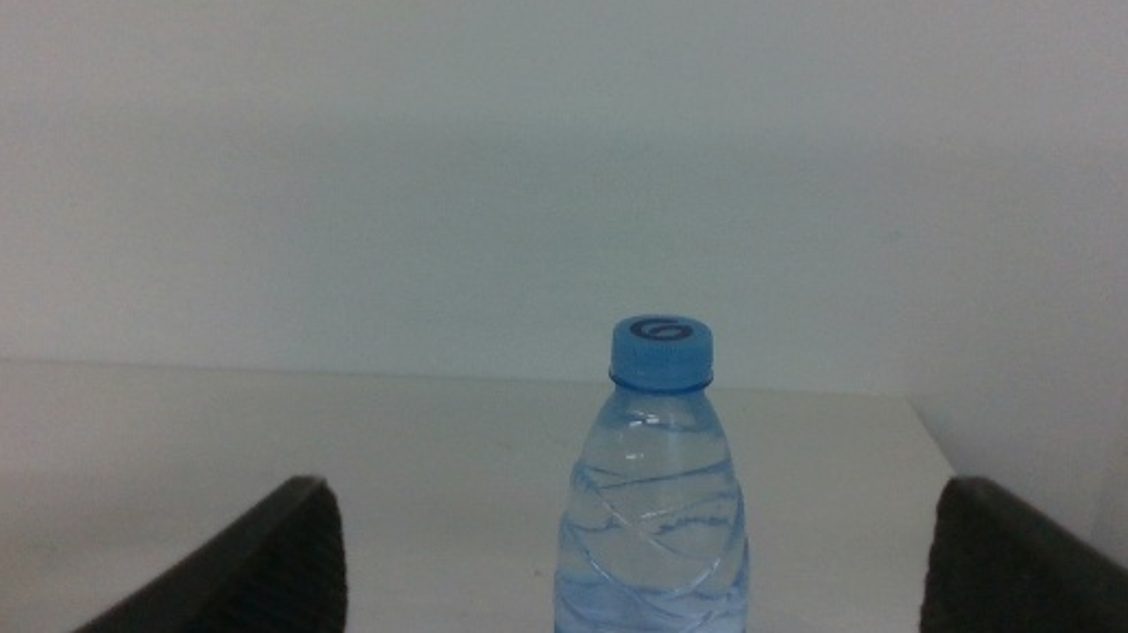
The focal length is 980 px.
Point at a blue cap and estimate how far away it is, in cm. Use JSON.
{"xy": [662, 343], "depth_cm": 29.9}
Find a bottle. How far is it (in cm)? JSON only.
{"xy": [651, 538], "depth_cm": 29.9}
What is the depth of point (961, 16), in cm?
56.7
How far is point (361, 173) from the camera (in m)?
0.616
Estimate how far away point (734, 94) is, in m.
0.587
